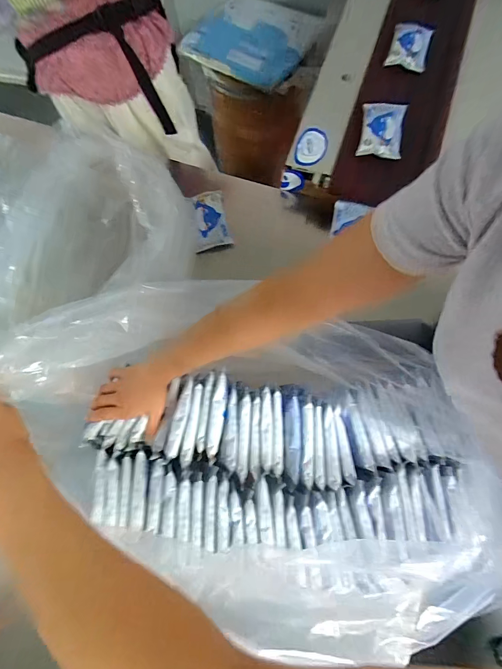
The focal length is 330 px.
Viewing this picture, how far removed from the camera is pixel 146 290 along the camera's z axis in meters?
0.39

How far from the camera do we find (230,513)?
47.6 cm

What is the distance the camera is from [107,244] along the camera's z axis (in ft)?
2.64

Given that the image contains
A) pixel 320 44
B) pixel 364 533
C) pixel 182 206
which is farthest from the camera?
pixel 320 44

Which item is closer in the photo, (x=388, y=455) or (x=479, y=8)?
(x=388, y=455)

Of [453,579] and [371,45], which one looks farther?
[371,45]

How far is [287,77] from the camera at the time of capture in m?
1.15

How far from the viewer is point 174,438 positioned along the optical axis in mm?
478

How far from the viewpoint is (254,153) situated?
4.493ft

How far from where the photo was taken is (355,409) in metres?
0.51

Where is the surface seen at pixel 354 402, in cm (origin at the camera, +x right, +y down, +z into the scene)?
(15.9, 10.4, 51.3)

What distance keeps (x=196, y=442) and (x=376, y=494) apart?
0.27m

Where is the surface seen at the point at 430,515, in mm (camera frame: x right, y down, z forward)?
(252, 256, 469)

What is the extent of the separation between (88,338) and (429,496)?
1.648 feet

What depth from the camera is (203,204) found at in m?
0.77

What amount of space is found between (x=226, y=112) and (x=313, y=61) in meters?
0.37

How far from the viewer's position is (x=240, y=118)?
1211mm

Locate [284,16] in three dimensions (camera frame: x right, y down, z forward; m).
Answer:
(0.120, -1.125, 1.180)

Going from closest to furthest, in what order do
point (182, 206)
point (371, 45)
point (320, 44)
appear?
point (182, 206) < point (371, 45) < point (320, 44)

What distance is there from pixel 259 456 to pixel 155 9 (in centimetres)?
91.2

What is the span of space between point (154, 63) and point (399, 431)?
2.877ft

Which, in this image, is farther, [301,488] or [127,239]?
[127,239]

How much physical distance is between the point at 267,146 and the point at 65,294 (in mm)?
978
